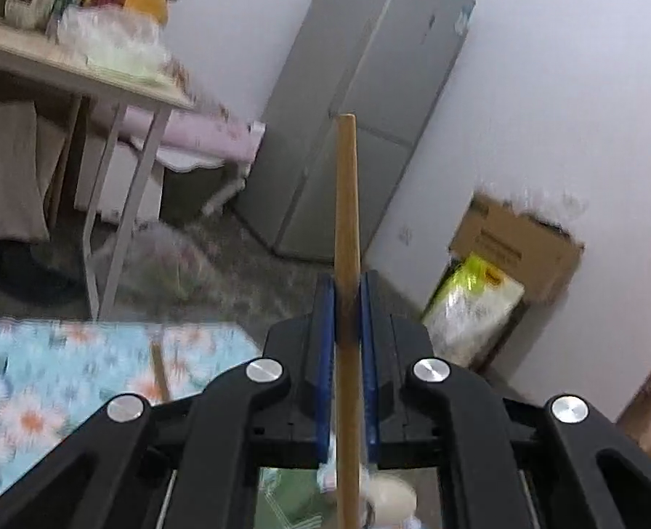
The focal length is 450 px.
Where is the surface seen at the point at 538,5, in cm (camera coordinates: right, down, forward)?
(113.0, -132.1, 186.5)

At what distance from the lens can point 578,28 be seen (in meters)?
1.709

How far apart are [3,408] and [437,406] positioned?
0.419 m

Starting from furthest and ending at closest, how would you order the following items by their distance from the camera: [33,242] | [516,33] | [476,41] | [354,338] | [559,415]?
[476,41], [516,33], [33,242], [354,338], [559,415]

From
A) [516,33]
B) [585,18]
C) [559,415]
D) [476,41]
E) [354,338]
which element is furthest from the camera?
[476,41]

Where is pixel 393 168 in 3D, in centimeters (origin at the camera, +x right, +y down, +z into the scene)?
(36.9, -51.5, 236.4)

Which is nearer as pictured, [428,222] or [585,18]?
[585,18]

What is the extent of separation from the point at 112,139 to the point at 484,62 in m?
1.886

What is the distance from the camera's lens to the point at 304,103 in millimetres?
2125

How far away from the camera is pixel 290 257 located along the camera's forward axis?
90.87 inches

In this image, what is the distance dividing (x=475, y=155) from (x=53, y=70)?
197.8 cm

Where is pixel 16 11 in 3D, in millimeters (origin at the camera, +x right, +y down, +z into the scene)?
(-787, -568, 775)

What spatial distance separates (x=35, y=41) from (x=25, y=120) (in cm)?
52.2

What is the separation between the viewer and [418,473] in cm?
124.3

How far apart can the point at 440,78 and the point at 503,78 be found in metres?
0.351

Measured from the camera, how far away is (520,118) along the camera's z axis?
197.0 cm

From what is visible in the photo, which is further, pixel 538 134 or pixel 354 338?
pixel 538 134

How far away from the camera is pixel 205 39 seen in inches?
78.51

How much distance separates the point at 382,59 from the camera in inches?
75.80

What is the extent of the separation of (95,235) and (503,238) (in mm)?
1604

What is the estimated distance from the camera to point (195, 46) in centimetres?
198.7

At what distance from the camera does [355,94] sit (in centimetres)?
195.2

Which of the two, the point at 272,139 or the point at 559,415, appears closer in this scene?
the point at 559,415
